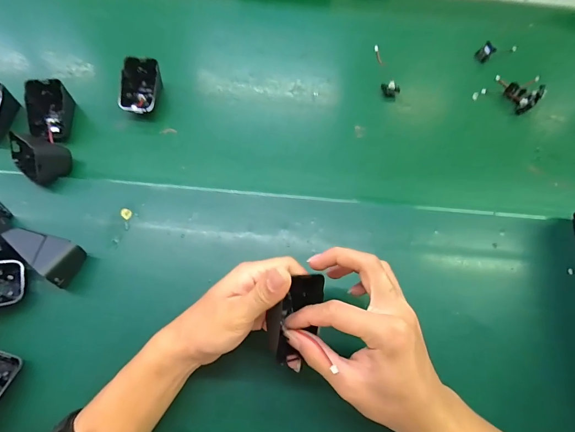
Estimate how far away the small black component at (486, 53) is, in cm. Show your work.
Opposite edges: (492, 45), (477, 60)
True size ≈ 3.3 cm
Apparent size = √((492 - 477)² + (60 - 45)²) = 21 px
Focal length ≈ 310 px
Depth = focal length × true size / apparent size = 310 × 3.3 / 21 = 48.7 cm
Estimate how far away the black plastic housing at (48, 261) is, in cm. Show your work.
Opposite edges: (8, 229), (77, 273)
True size ≈ 8.1 cm
Apparent size = √((77 - 8)² + (273 - 229)²) = 82 px
Depth = focal length × true size / apparent size = 310 × 8.1 / 82 = 30.6 cm
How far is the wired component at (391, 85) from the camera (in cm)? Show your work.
Opposite edges: (377, 44), (391, 99)
True size ≈ 8.0 cm
Apparent size = √((391 - 377)² + (99 - 44)²) = 57 px
Depth = focal length × true size / apparent size = 310 × 8.0 / 57 = 43.5 cm
